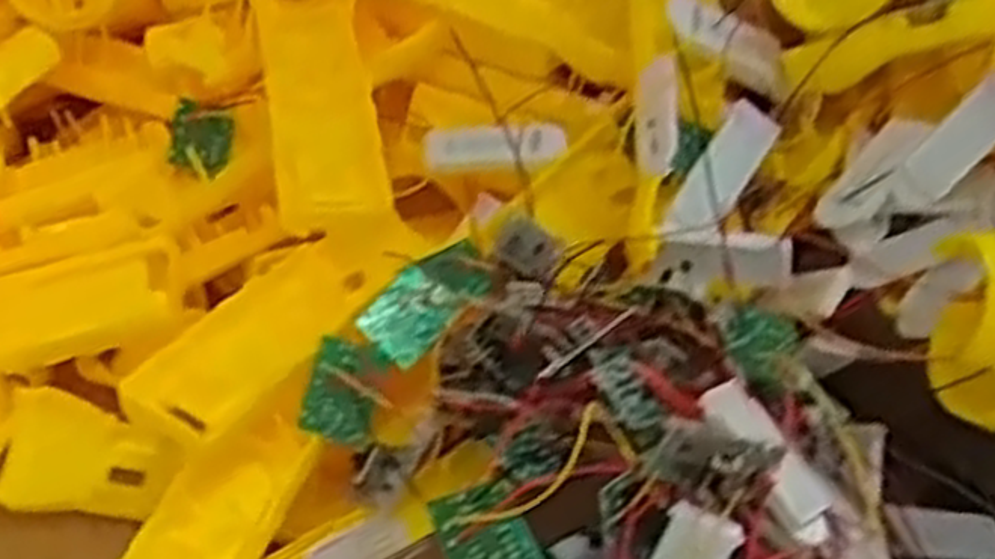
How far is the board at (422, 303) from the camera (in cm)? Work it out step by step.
Opposite edges: (475, 249), (375, 350)
Physical size ≈ 5.2 cm
Size in pixels = √((475 − 375)² + (350 − 249)²) = 142 px
Focal length ≈ 1190 px
Distance from the camera = focal length × physical size / size in pixels = 1190 × 5.2 / 142 = 43.6 cm
